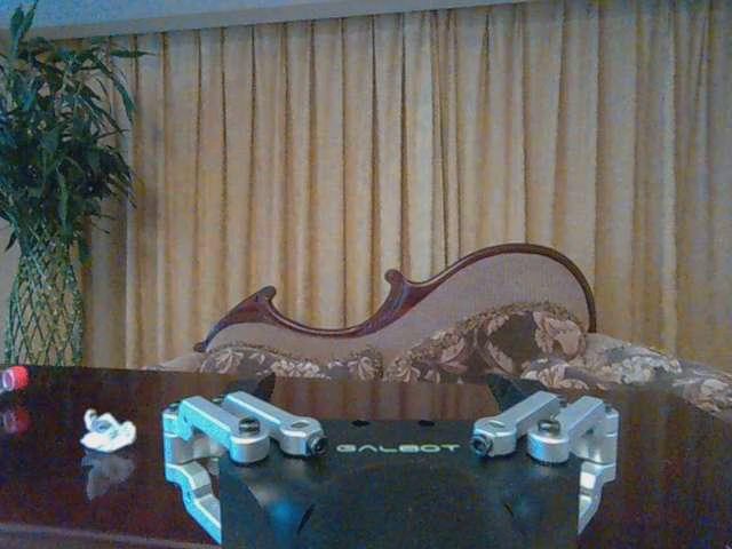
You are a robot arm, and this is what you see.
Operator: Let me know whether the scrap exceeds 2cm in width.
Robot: Yep
